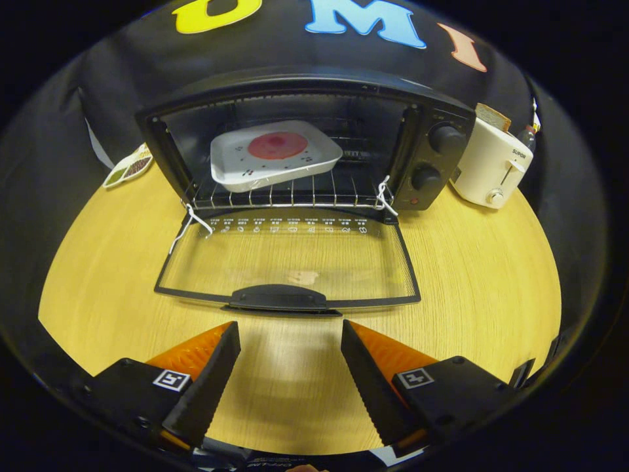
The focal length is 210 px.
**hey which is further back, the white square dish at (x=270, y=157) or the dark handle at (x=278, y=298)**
The white square dish.

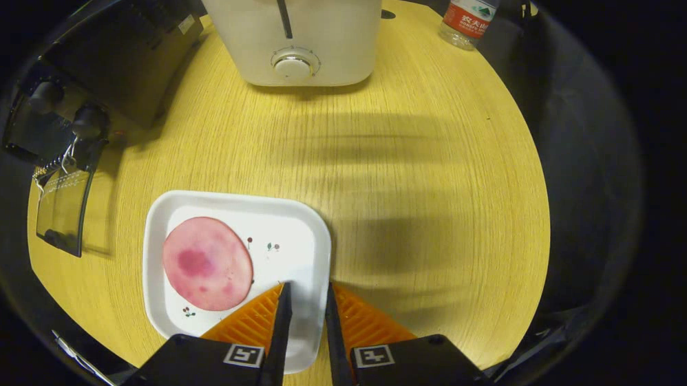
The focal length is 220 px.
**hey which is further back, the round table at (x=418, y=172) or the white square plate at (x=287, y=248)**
The round table.

